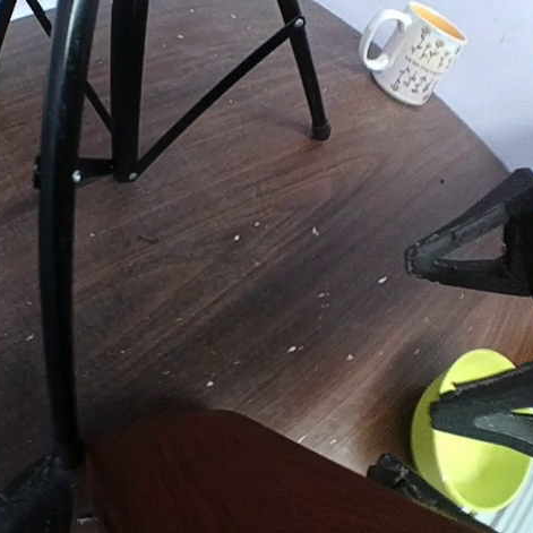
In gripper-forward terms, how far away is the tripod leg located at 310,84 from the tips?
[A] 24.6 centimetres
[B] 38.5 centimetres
[A] 24.6 centimetres
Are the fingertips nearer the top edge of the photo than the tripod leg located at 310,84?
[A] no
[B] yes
[A] no
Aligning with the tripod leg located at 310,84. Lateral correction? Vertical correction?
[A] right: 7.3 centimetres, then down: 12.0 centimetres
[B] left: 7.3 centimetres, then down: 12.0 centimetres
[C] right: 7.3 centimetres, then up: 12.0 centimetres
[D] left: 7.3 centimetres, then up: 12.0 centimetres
[C] right: 7.3 centimetres, then up: 12.0 centimetres
